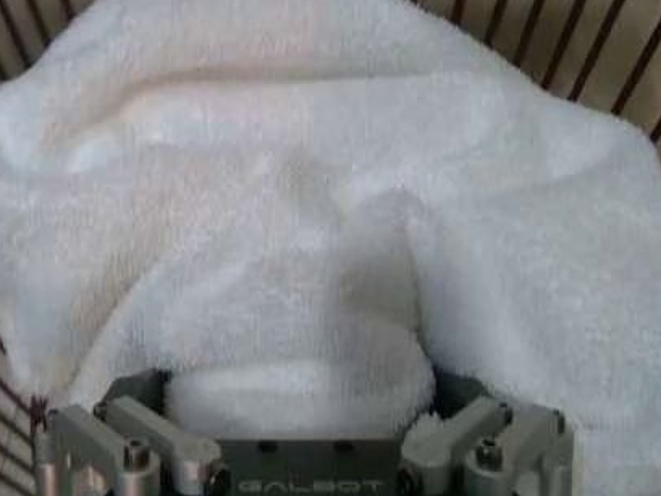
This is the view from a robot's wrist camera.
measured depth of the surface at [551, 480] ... 15.9 cm.
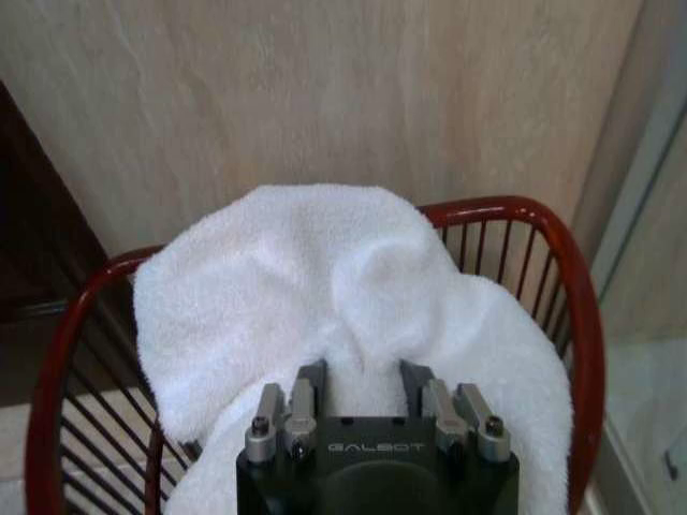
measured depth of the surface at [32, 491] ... 19.9 cm.
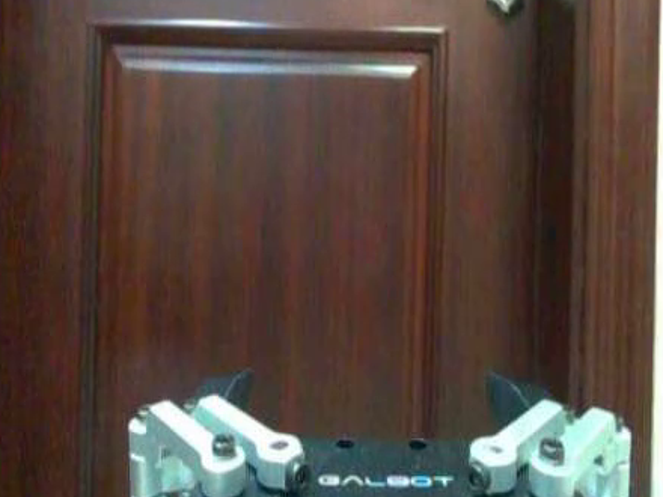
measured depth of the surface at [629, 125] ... 47.5 cm.
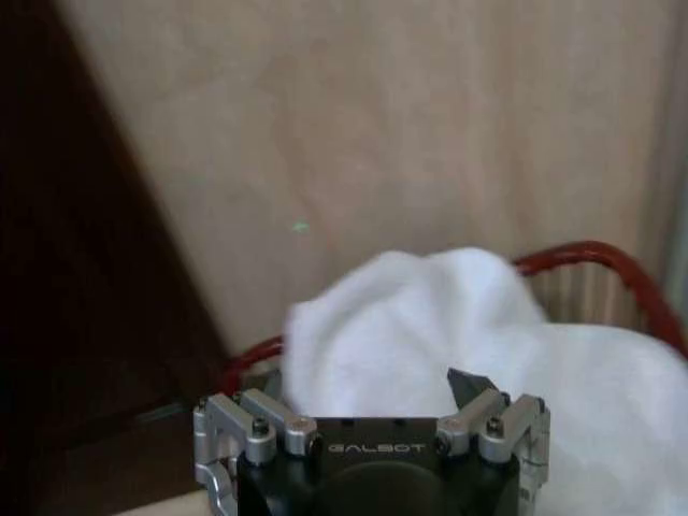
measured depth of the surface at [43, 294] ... 55.0 cm.
